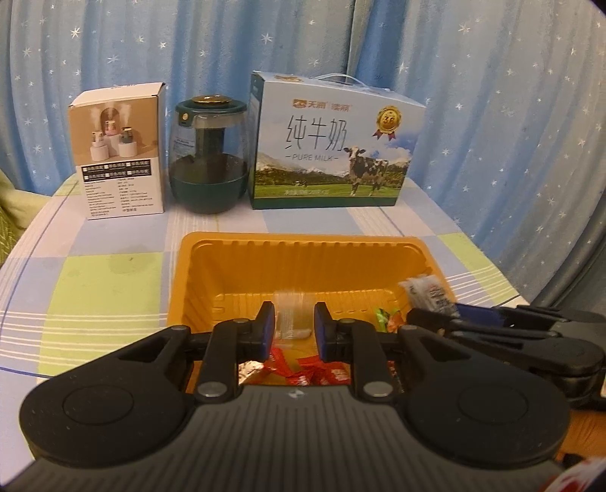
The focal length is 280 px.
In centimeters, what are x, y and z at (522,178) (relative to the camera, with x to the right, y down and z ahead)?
(75.7, -20.4, 70.3)

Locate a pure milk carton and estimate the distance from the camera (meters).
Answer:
(333, 146), 0.410 meters

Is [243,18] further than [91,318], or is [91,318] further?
[243,18]

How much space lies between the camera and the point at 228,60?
0.552 metres

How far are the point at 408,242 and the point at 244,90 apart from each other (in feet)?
1.774

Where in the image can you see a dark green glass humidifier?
(208, 155)

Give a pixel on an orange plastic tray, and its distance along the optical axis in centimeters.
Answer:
[303, 246], 28.7 centimeters

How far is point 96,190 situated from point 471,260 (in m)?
0.613

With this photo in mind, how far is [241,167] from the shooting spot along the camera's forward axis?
39.6cm

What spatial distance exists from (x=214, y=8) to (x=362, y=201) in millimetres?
535

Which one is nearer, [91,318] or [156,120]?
[91,318]

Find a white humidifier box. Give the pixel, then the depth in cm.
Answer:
(124,151), 32.2 cm

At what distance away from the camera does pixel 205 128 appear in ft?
1.088

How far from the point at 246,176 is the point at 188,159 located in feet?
0.305

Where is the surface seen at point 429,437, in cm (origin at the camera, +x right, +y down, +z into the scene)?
(2.6, 3.9, 4.1)

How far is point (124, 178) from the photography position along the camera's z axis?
0.345 meters

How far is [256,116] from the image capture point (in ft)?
1.191

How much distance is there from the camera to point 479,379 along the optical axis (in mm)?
55

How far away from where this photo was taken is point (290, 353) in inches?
9.76

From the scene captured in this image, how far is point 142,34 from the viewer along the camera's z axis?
1.557 ft

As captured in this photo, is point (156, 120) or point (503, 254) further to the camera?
point (503, 254)

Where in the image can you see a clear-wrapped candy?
(290, 316)
